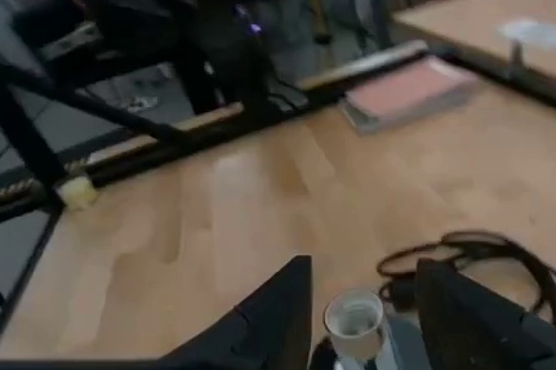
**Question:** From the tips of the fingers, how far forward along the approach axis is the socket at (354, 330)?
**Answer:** 4.8 in

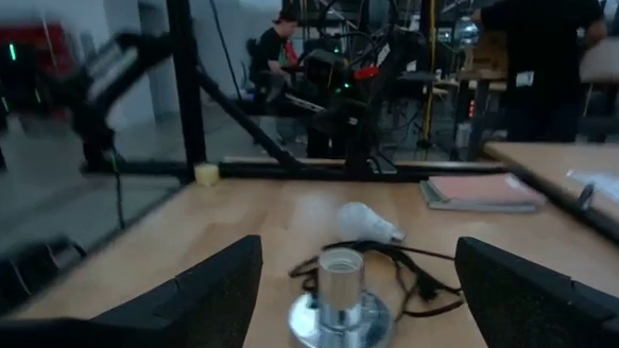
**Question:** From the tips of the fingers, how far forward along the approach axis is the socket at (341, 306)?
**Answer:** 6.1 in

